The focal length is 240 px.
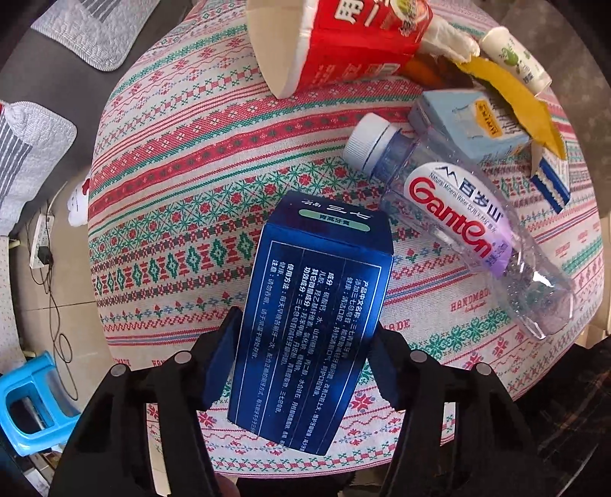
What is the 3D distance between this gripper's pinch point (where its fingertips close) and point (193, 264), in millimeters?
73

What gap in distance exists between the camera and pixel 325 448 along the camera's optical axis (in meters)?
0.09

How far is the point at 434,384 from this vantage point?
59 millimetres

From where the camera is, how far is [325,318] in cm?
9.2

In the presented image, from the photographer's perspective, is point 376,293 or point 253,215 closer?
point 376,293

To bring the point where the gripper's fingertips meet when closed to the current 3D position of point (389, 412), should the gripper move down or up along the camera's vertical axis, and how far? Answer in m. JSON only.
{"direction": "down", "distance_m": 0.074}

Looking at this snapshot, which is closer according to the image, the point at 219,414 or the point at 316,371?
the point at 316,371

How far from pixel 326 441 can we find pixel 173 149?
21.0cm

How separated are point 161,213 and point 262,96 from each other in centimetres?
11.0

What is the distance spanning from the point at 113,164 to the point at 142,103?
65mm

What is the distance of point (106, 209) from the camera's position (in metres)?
0.15

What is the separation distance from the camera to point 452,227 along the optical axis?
0.08m

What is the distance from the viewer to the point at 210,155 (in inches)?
5.55

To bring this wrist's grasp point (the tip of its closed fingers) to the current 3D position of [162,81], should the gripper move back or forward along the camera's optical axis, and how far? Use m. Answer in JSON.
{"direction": "forward", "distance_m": 0.019}

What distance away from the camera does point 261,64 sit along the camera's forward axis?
0.12 meters

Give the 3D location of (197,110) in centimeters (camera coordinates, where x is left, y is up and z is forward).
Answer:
(8.0, 11.0, 14.4)

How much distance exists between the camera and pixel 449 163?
0.08 m

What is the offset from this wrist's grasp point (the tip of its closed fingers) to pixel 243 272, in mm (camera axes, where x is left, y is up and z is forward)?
(33, 23, 5)

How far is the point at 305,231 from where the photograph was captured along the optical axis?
9.3 cm

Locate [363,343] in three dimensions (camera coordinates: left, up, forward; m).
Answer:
(-0.026, -0.038, 0.091)

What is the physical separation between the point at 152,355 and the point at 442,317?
0.672 ft

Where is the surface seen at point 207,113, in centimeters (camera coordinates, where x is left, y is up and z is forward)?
(6.9, 10.4, 14.3)

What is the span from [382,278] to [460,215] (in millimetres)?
42

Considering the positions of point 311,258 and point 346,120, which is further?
point 346,120

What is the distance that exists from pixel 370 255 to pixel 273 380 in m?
0.07
